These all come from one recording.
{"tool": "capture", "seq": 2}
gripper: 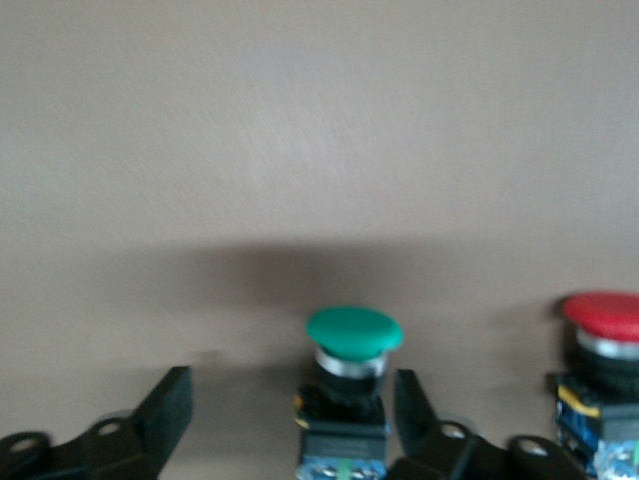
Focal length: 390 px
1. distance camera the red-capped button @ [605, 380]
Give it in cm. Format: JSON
{"result_cm": 15.7}
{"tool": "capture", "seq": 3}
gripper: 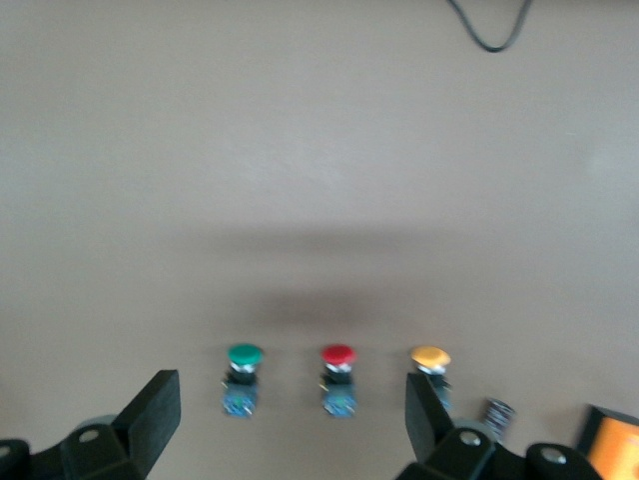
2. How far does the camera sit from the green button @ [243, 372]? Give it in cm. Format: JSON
{"result_cm": 44.7}
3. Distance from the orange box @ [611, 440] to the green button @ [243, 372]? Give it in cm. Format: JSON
{"result_cm": 43.8}
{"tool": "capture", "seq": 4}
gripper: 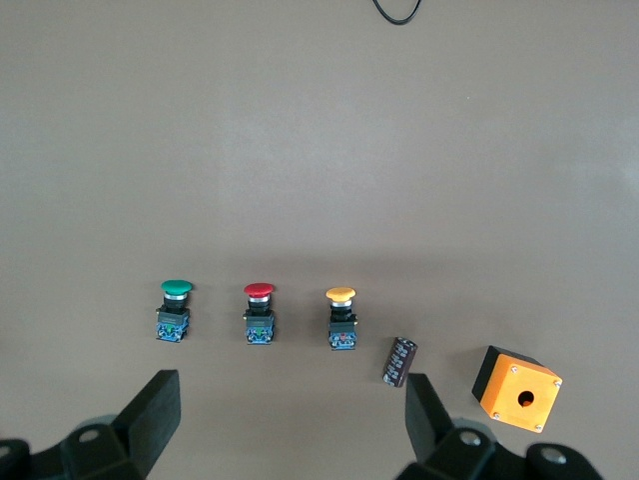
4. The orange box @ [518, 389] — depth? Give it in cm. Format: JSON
{"result_cm": 48.7}
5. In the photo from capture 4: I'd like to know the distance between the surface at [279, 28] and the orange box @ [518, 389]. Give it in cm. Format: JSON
{"result_cm": 55.3}
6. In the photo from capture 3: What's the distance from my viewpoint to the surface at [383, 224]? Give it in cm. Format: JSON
{"result_cm": 45.5}
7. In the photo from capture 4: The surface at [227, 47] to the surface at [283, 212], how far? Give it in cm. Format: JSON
{"result_cm": 22.4}
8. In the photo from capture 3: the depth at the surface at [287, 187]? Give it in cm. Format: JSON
{"result_cm": 44.8}
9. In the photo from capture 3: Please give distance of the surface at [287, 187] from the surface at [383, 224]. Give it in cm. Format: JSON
{"result_cm": 12.0}
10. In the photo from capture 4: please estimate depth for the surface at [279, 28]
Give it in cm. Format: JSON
{"result_cm": 49.5}
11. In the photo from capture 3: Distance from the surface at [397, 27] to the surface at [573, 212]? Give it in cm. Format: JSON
{"result_cm": 29.9}
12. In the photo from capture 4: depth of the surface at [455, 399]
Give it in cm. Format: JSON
{"result_cm": 55.4}
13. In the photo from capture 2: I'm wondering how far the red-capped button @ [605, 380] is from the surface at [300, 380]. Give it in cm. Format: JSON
{"result_cm": 12.8}
